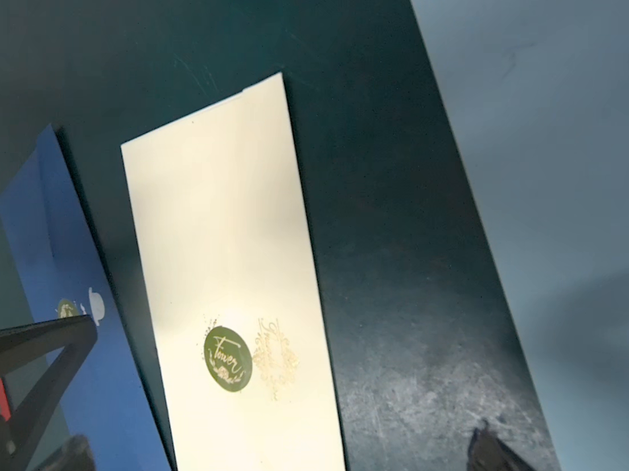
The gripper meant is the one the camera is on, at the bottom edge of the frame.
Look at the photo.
**Question:** Tell me if the tool tip is pointed at the cream envelope seen at column 226, row 232 with no more than 1.1 cm of miss.
**Answer:** No

**Question:** Quick check: fingertips to the cream envelope seen at column 226, row 232, along the approach axis, how far? A rough figure will do.
**Answer:** 10 cm

